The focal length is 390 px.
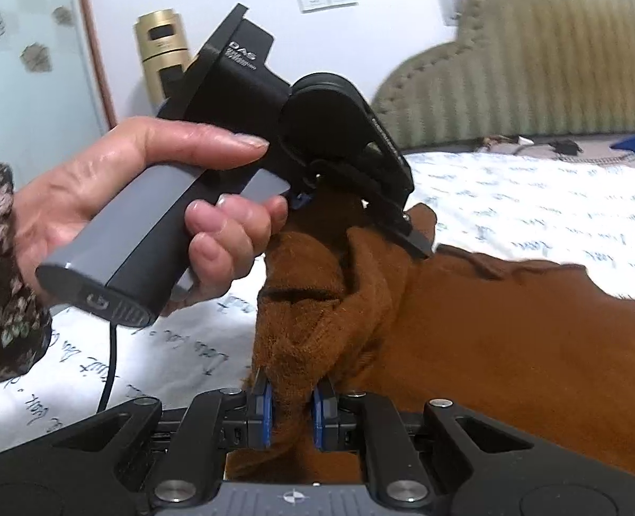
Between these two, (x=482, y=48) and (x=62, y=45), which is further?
(x=482, y=48)

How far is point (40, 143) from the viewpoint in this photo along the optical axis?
0.779 metres

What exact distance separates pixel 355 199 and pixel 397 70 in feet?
3.428

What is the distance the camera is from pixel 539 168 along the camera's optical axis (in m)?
0.601

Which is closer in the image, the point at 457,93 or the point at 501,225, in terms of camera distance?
the point at 501,225

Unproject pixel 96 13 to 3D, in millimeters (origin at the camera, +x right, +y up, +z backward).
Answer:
(-722, 840, -987)

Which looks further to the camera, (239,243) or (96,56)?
(96,56)

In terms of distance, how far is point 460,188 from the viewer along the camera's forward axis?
1.897 feet

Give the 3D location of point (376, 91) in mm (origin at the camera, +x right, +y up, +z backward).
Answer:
(188, 519, -1151)

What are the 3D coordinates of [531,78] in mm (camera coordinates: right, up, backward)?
(716, 606, -1083)

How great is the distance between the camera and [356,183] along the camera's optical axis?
226 millimetres

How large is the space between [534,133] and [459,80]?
330 mm

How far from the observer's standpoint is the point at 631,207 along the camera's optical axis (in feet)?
1.424

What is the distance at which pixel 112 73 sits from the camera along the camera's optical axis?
108.0 centimetres

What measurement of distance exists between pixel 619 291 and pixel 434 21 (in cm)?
110.2

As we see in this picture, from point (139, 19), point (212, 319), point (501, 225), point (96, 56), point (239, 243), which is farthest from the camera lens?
point (96, 56)

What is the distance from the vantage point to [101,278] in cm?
12.6

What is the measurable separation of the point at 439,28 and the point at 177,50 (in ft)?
2.624

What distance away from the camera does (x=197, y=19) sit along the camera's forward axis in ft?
3.406

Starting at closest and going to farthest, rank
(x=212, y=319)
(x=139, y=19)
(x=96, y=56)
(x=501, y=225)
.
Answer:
(x=212, y=319) < (x=501, y=225) < (x=139, y=19) < (x=96, y=56)

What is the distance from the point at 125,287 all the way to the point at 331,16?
3.937 feet

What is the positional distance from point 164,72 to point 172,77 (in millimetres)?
25

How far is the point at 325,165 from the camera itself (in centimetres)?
21.6
